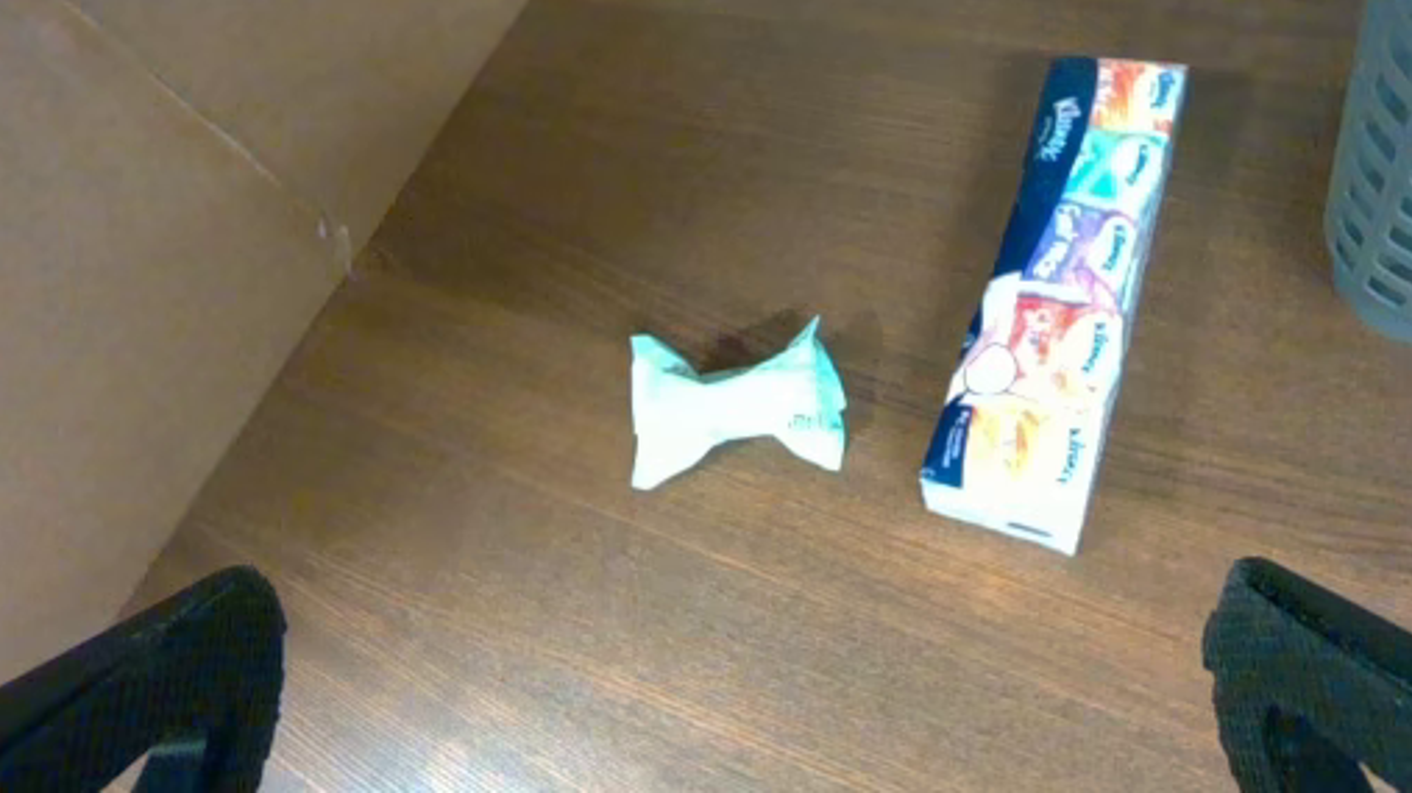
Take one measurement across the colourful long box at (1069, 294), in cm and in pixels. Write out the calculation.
Real span ≈ 6.7 cm
Endpoints: (996, 275), (1133, 312)
Apparent span = √((1133 − 996)² + (312 − 275)²) = 142 px
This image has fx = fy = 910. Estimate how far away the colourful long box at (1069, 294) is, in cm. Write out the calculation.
Depth = focal length × real span ÷ apparent span = 910 × 6.7 ÷ 142 = 42.9 cm
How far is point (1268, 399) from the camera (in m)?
0.446
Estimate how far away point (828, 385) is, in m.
0.485
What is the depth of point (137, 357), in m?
0.534
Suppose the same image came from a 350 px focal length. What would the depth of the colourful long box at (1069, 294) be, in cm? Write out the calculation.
Depth = focal length × real span ÷ apparent span = 350 × 6.7 ÷ 142 = 16.5 cm
